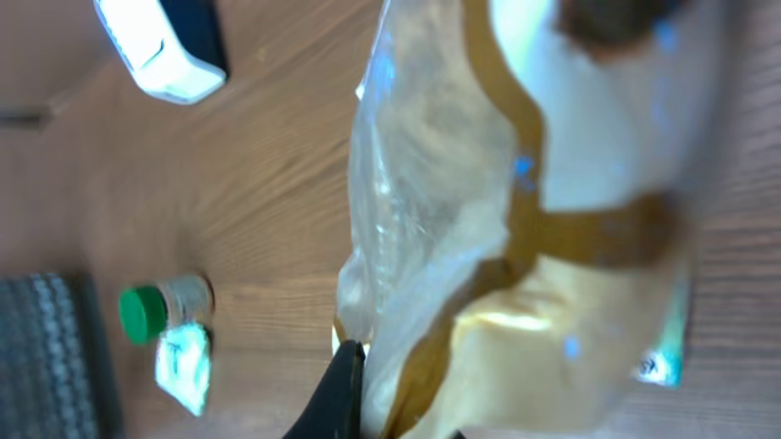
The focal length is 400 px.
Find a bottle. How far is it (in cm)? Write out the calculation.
Pixel: (161, 305)
Endpoints: (157, 281), (173, 327)
Size in the image = sqrt((173 - 157)^2 + (327 - 281)^2) = 49 px
Physical size: about 5.8 cm
Distance from the camera = focal length * physical size / size in the image = 400 * 5.8 / 49 = 47.3 cm
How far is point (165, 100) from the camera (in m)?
0.516
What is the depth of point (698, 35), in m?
0.209
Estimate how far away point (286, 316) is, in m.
0.428
